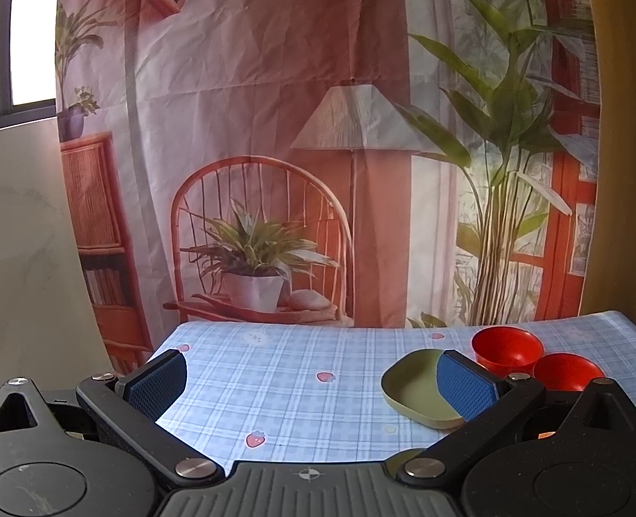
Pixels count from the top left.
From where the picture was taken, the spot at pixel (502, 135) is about 60.0 centimetres away.
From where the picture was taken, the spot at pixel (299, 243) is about 74.8 centimetres away.
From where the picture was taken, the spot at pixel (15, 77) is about 79.9 centimetres away.
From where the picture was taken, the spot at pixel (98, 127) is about 72.9 centimetres away.
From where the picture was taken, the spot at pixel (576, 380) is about 44.6 centimetres away.
